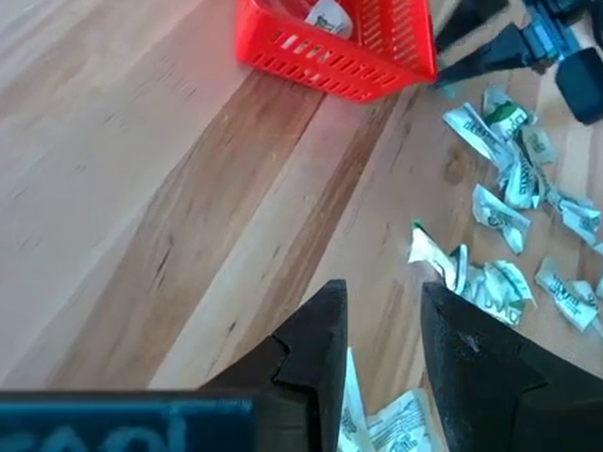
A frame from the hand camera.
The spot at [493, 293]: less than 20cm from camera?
no
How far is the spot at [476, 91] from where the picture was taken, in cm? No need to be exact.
Roughly 36cm.
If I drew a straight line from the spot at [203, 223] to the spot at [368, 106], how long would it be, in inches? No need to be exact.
6in
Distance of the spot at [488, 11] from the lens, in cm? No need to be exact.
It's 31cm away.
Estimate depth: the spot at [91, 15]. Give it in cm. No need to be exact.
Roughly 22cm.
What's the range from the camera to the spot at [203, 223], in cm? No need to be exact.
22cm, roughly.
